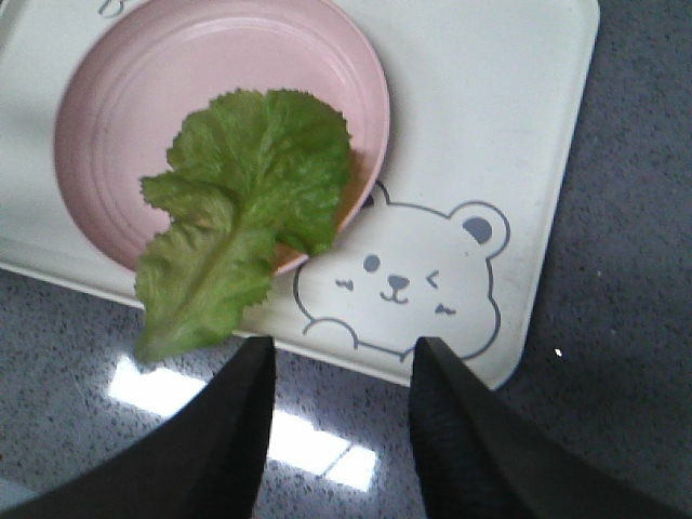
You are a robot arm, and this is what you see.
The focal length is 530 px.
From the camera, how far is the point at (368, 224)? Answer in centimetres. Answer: The camera is 31.1 centimetres from the point at (368, 224).
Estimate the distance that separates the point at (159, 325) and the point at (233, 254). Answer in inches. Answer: ~1.9 inches
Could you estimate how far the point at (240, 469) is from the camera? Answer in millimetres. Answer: 87 millimetres, roughly.
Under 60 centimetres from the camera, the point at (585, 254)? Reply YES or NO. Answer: YES
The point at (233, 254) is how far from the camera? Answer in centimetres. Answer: 26.7 centimetres, roughly.
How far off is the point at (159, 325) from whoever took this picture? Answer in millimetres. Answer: Maybe 250 millimetres.
